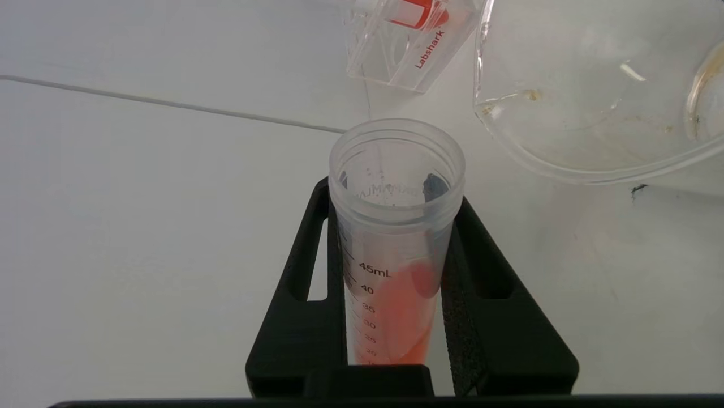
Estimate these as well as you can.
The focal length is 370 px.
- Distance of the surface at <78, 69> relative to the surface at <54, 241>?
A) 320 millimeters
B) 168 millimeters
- B
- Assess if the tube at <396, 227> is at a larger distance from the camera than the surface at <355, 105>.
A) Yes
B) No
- B
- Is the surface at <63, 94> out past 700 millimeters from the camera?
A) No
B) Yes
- A
